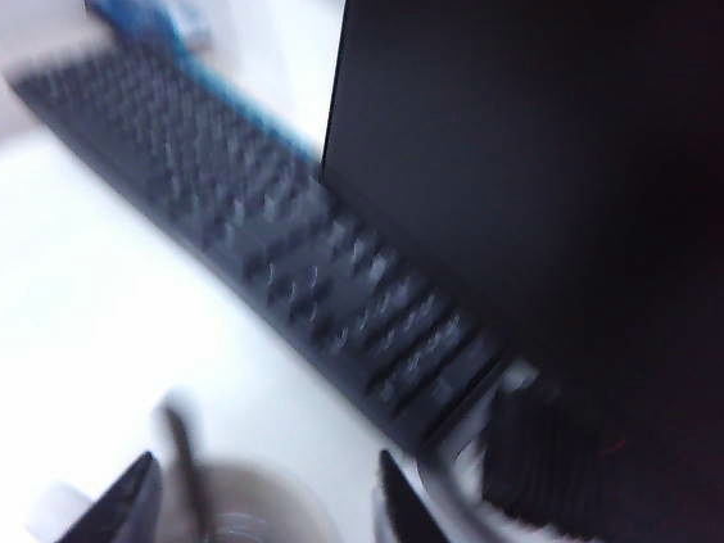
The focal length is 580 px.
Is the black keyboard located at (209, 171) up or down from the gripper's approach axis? down
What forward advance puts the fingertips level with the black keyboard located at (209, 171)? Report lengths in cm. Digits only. 32.4
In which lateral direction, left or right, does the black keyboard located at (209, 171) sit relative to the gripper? left
